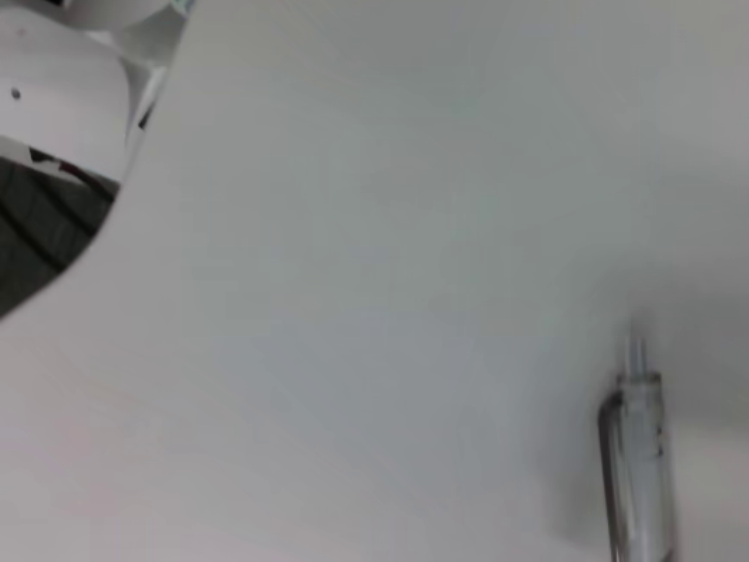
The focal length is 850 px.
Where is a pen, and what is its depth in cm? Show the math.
Location: (642, 464)
Endpoints: (601, 455), (667, 448)
Size in pixels = sqrt((667 - 601)**2 + (455 - 448)**2) = 66 px
Physical size ~ 1.6 cm
Distance = focal length * physical size / size in pixels = 850 * 1.6 / 66 = 20.6 cm
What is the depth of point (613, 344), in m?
0.216
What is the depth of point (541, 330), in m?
0.217
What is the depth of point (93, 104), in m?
0.736
